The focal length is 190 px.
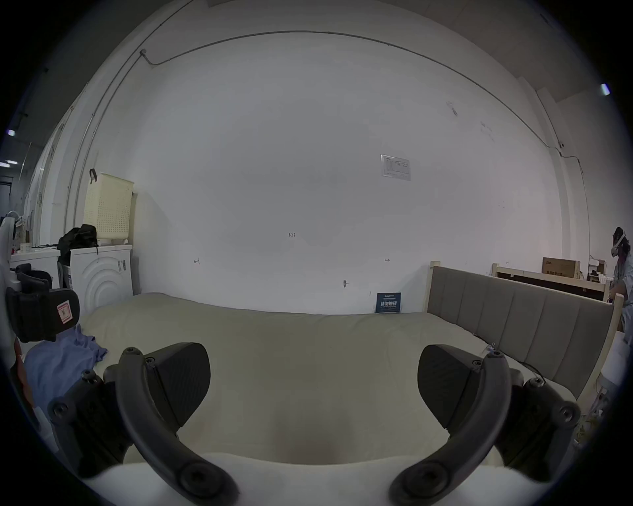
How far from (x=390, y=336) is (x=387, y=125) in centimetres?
138.2

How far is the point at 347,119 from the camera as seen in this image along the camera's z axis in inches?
42.93

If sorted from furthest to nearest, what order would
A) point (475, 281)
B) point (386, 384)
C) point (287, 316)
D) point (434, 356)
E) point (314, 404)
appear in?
point (287, 316) > point (475, 281) > point (386, 384) > point (314, 404) > point (434, 356)

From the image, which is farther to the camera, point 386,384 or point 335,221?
point 335,221

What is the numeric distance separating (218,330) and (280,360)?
1.160 ft

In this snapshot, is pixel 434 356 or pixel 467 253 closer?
pixel 434 356

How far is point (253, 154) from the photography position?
3.506ft

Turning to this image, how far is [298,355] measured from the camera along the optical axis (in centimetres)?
62.2

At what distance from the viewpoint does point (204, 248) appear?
1084mm

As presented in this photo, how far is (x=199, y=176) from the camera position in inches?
41.47

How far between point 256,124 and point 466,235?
1.784 metres

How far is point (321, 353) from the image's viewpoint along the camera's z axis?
641 mm

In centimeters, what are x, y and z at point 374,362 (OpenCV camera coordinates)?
(20.4, 38.7, 57.3)

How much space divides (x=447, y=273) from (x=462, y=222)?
0.583 meters

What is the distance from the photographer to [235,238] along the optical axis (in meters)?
1.094

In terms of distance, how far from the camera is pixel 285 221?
43.61 inches

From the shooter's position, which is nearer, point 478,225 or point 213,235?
point 213,235

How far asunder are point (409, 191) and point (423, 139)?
1.637ft

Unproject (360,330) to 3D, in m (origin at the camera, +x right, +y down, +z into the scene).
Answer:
(0.213, 0.376, 0.847)

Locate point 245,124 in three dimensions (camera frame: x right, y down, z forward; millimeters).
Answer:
(-497, -902, 1048)

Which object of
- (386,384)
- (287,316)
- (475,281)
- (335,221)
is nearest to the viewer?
(386,384)

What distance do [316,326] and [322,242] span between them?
0.488 meters

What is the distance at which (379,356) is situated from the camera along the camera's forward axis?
1.990ft
